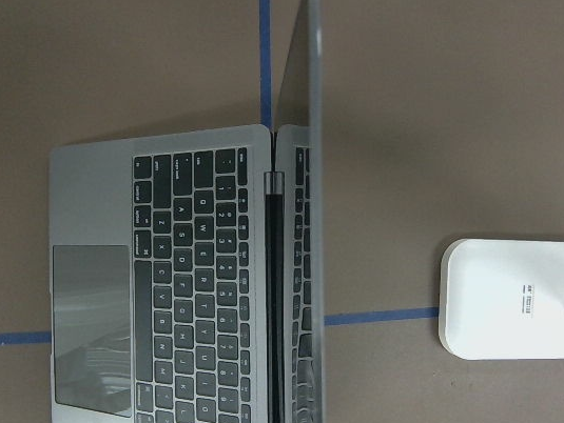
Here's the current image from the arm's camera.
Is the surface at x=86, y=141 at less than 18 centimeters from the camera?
nope
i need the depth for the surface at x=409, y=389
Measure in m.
about 0.482 meters
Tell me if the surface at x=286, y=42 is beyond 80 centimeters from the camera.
nope
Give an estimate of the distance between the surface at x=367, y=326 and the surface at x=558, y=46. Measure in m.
about 0.363 meters
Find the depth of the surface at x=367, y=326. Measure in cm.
about 47.6 centimeters
